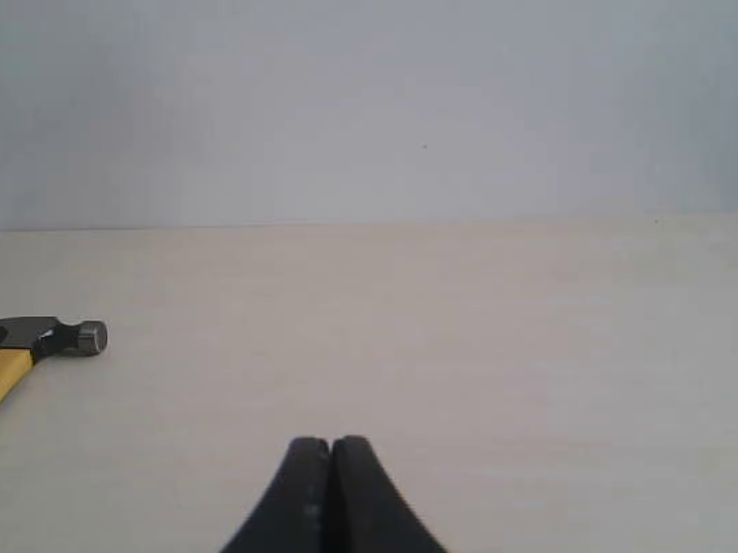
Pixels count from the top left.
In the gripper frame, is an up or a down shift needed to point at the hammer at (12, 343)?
Down.

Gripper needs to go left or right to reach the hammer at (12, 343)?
Left.

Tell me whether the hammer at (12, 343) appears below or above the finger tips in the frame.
Above.

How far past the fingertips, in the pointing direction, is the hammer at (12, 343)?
334 millimeters.

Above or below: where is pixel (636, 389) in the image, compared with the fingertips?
Above.

